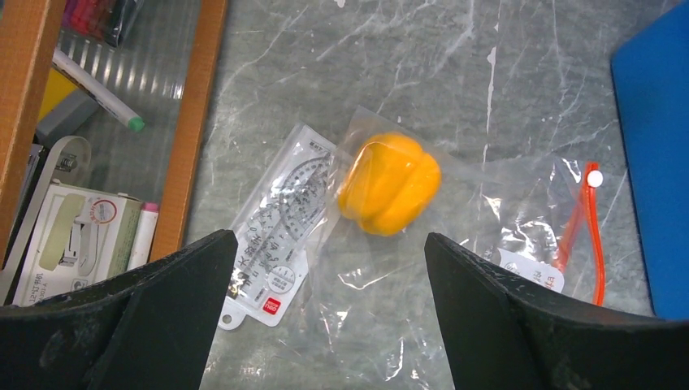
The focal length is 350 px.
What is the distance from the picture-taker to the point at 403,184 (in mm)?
282

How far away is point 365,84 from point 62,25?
0.850ft

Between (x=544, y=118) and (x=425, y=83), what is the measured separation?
147 millimetres

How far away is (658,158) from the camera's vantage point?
36.9cm

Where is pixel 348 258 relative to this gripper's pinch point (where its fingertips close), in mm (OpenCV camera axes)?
(11, 41, 187)

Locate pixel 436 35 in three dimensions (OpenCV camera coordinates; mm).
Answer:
(100, -174, 375)

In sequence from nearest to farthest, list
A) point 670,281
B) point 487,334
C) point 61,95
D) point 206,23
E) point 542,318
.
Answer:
point 542,318 → point 487,334 → point 61,95 → point 206,23 → point 670,281

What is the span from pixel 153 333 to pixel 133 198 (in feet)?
0.704

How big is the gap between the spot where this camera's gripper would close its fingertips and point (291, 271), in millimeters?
182

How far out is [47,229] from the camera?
240mm

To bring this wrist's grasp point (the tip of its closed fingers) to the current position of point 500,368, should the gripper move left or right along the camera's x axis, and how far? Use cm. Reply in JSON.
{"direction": "right", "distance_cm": 4.2}

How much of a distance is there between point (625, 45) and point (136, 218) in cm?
53.2

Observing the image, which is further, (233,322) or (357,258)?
(357,258)

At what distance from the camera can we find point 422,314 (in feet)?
1.134

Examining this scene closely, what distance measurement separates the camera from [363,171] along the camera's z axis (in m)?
0.287

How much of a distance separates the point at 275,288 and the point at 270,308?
18 mm

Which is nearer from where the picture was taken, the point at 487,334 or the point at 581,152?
the point at 487,334

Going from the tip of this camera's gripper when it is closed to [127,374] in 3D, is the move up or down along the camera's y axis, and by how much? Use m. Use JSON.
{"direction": "down", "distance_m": 0.022}

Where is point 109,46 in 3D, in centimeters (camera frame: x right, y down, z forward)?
(-20.1, -12.9, 29.7)

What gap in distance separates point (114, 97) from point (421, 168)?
0.256 m

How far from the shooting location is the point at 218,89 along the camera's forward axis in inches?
12.78

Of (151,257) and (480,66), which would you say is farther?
(480,66)

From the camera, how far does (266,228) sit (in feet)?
1.049

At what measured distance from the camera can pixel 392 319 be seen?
0.339 meters

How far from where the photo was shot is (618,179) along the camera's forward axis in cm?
40.7

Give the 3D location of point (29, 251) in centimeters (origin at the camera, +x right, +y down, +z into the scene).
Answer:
(-21.5, 3.7, 23.8)

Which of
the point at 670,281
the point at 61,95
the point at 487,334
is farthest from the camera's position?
the point at 670,281
